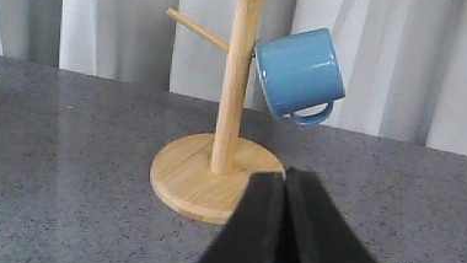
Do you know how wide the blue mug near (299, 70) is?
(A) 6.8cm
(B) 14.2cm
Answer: A
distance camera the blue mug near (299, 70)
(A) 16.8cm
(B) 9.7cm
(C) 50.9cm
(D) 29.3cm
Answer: C
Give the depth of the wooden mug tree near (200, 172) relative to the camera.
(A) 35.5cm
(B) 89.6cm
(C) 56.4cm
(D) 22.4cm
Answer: C
